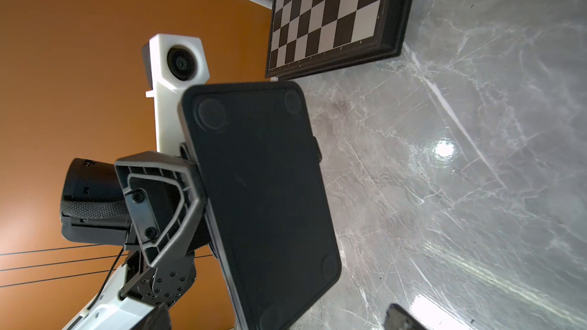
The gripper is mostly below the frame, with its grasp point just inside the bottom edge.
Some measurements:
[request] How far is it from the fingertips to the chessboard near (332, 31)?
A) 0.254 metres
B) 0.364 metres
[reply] B) 0.364 metres
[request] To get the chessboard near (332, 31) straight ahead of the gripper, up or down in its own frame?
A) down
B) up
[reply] B) up
